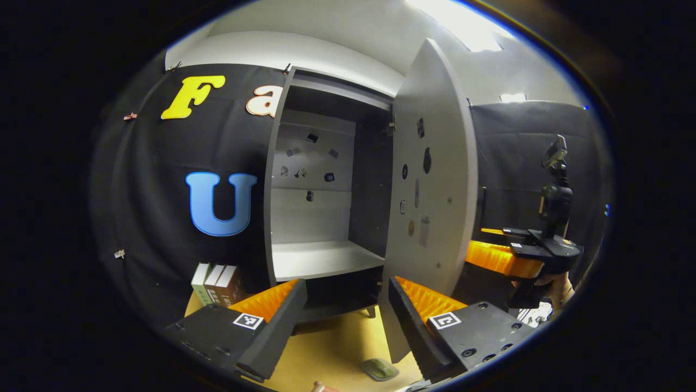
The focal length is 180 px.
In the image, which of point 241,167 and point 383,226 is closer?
point 383,226

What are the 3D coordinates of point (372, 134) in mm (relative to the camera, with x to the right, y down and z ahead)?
(101, -294, 654)

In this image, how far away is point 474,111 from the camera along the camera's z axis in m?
0.92

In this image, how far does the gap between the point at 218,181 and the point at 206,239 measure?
31.3 centimetres

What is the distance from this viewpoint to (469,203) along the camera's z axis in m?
0.27

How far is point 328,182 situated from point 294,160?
17.6cm

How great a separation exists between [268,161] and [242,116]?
0.58 m

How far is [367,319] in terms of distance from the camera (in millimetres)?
535

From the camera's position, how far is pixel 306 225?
2.296 ft

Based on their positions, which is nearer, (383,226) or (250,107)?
(383,226)

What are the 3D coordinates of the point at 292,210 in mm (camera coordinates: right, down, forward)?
(-217, 54, 669)

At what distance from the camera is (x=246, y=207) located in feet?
2.39

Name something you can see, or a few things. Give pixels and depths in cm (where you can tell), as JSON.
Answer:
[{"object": "tan tabletop", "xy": [331, 337]}, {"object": "grey cabinet", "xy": [325, 163], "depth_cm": 72.7}]

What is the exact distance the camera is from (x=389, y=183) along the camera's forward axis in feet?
1.82

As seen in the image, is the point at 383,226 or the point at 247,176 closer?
the point at 383,226

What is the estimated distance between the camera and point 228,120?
23.98 inches

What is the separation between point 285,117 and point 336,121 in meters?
0.24

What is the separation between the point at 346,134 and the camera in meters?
0.76
